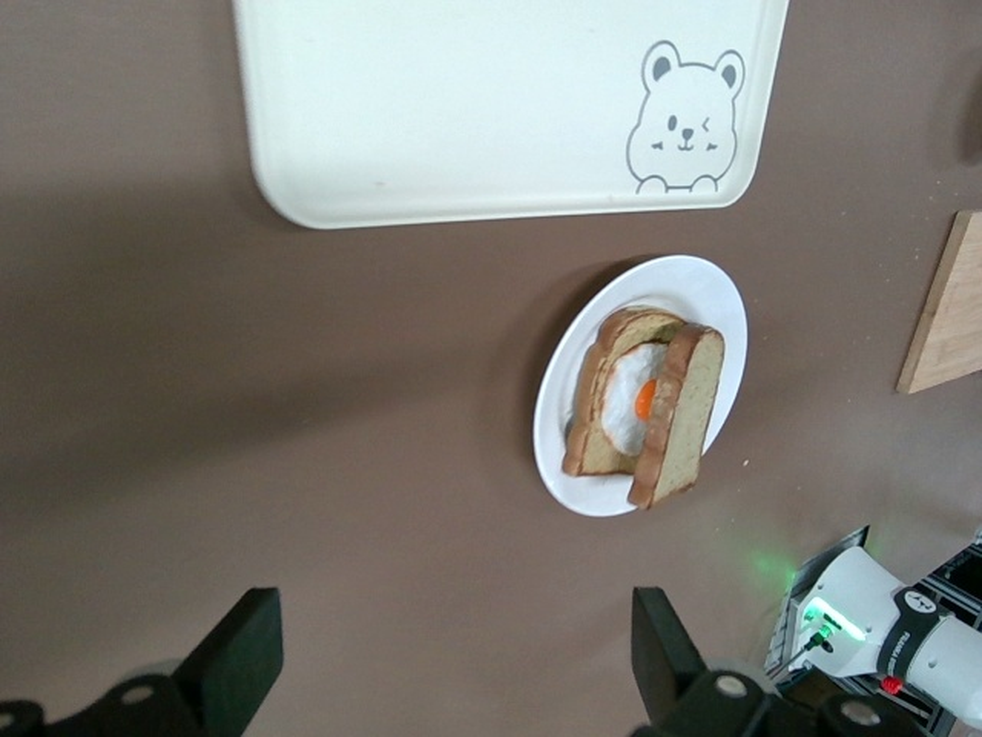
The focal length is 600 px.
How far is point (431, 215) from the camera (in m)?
0.354
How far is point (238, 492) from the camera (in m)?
0.354
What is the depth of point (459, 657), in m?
0.512
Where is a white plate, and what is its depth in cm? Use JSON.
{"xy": [396, 111], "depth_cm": 32.3}
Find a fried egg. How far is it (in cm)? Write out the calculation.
Pixel: (629, 392)
Endpoints: (615, 447), (641, 345)
Apparent size = √((641 - 615)² + (447 - 345)²) = 105 px
Actual size ≈ 8.2 cm
Distance = focal length × actual size / apparent size = 600 × 8.2 / 105 = 46.9 cm
